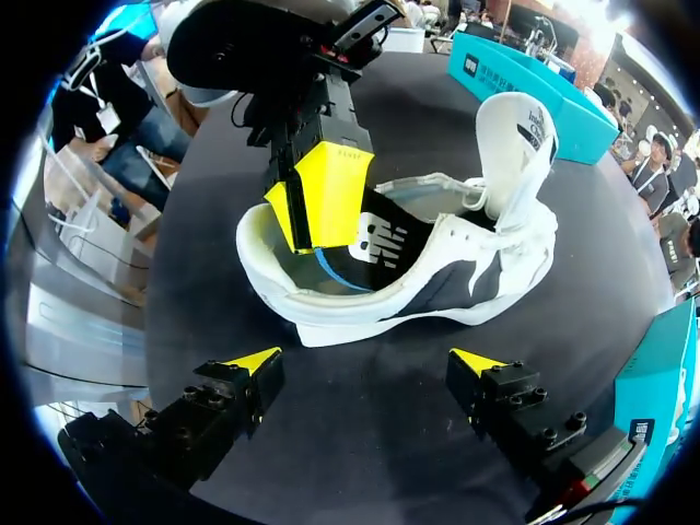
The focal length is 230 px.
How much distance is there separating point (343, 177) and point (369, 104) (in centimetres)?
37.3

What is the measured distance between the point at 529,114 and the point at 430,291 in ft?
0.37

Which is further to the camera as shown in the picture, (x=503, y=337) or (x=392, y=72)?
(x=392, y=72)

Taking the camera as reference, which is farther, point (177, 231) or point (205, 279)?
point (177, 231)

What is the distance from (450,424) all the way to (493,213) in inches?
7.29

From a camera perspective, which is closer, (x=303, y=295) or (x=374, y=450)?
(x=303, y=295)

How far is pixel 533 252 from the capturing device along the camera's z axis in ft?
0.51

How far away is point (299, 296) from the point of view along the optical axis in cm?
11.6

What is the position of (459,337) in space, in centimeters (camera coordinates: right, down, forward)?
(9.0, 6.5, 19.9)

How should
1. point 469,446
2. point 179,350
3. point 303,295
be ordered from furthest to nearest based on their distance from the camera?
point 179,350 → point 469,446 → point 303,295

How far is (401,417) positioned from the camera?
17.4 centimetres

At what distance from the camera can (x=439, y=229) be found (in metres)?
0.11

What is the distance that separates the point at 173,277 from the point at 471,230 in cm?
33.4

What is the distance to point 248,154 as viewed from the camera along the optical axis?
0.30m

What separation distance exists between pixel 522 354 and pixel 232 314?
1.009 ft

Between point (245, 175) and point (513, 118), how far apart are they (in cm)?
32.6

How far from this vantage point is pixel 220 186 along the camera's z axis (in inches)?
10.90

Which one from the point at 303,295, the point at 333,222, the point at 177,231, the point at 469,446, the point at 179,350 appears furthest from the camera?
the point at 177,231

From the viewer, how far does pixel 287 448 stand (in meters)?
0.16

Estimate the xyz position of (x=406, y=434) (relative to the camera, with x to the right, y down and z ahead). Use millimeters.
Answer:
(37, 150, 167)

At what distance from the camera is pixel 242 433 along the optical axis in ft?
0.19

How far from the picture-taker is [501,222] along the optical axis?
118 millimetres

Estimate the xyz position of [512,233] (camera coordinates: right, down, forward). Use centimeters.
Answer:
(9.6, -2.3, 12.7)
